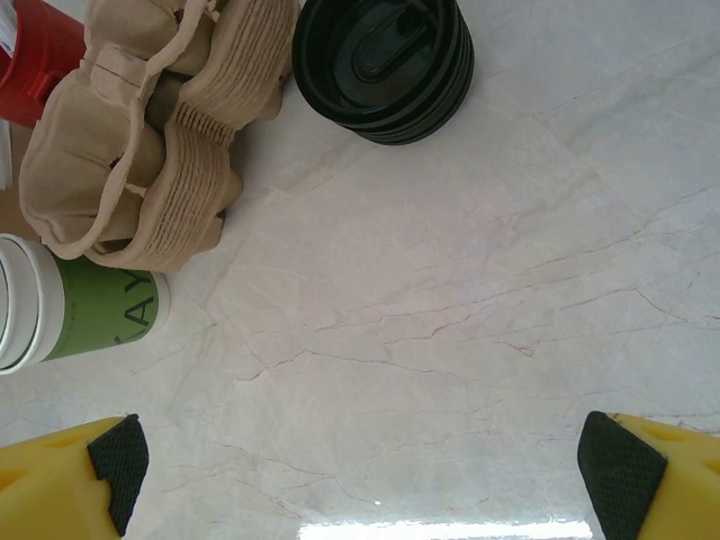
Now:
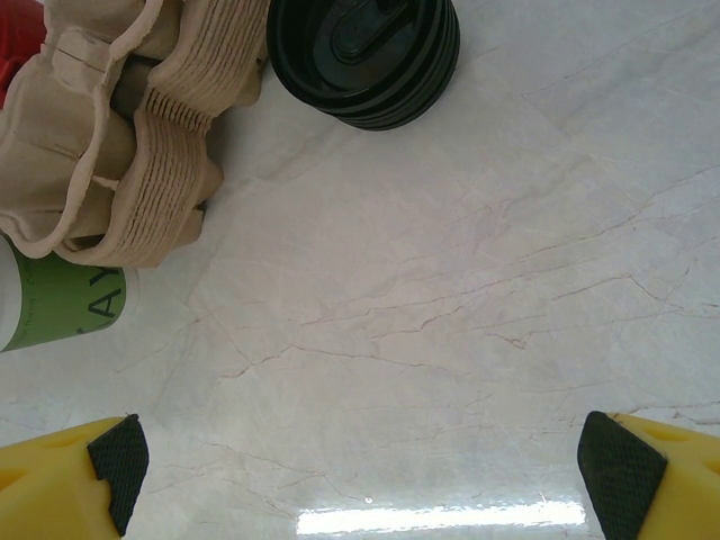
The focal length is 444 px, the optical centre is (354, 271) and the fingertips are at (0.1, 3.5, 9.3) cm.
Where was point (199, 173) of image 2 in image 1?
[222, 183]
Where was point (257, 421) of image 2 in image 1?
[269, 423]
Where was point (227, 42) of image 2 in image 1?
[254, 60]
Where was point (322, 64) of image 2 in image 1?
[343, 82]
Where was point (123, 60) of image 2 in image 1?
[157, 75]
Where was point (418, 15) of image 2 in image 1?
[436, 38]
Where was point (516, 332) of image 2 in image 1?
[525, 340]
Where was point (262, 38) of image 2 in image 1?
[287, 56]
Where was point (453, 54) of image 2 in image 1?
[468, 74]
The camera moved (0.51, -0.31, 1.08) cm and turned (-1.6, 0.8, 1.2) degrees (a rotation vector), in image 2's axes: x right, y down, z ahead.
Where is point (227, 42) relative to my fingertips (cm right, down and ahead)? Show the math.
Same point in image 1: (254, 60)
Lens distortion: small
Without the rotation = (254, 60) rotated by (1.6, -0.8, -1.2) degrees = (241, 46)
Disparity in x = 241 - 227 = 14 px
Pixels from centre = 241 - 354 = -113 px
Depth = (focal length * move right - pixels from centre * move ahead) / disparity = (444 * 0.51 - (-113) * 1.08) / 14 = (226.44 - (-122.04)) / 14 = 348.48 / 14 = 24.9 cm
Right of the camera ~ -7.2 cm
Down from the camera ~ -13.0 cm
From the fingertips = (right, down, depth) - fingertips = (-7.2, -13.0, 24.9) - (0.1, 3.5, 9.3) = (-7.3, -16.5, 15.6) cm
Would the fingertips close on that exact spot? no
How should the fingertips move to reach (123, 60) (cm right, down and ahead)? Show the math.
Same point in image 1: (157, 75)
Lens distortion: small
Without the rotation = (157, 75) rotated by (1.6, -0.8, -1.2) degrees = (143, 63)
Disparity in x = 143 - 123 = 20 px
Pixels from centre = 143 - 354 = -211 px
Depth = (focal length * move right - pixels from centre * move ahead) / disparity = (444 * 0.51 - (-211) * 1.08) / 20 = (226.44 - (-227.88)) / 20 = 454.32 / 20 = 22.7 cm
Right of the camera ~ -12.0 cm
Down from the camera ~ -11.0 cm
From the fingertips = (right, down, depth) - fingertips = (-12.0, -11.0, 22.7) - (0.1, 3.5, 9.3) = (-12.1, -14.5, 13.4) cm
Would the fingertips close on that exact spot? no
